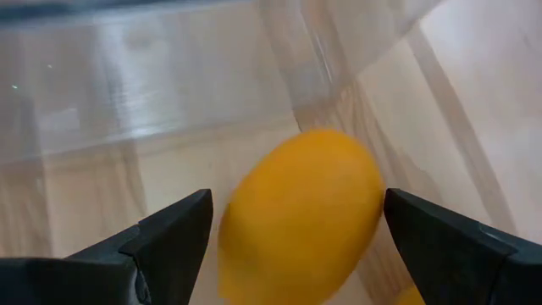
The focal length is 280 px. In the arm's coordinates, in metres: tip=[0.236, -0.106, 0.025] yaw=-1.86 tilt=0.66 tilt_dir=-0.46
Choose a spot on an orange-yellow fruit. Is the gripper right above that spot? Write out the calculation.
Orange-yellow fruit: pixel (301, 215)
Going straight down, the gripper lands at: (299, 203)
Error right in the picture: about -0.001 m
Error up in the picture: about -0.006 m
Picture right, in the arm's axes = (cos(yaw), sin(yaw)) = (cos(-1.86), sin(-1.86)) = (-0.285, -0.958)
Picture up, in the arm's axes = (-sin(yaw), cos(yaw)) = (0.958, -0.285)
Move = error right * picture right + error up * picture up = -0.001 * (-0.285, -0.958) + (-0.006) * (0.958, -0.285) = (-0.005, 0.003) m
Target = tip + move = (0.236, -0.106) + (-0.005, 0.003) = (0.231, -0.103) m
Length of the move = sqrt((-0.005)^2 + 0.003^2) = 0.006 m
Lined up (within 0.02 m)? 0.006 < 0.02, so yes
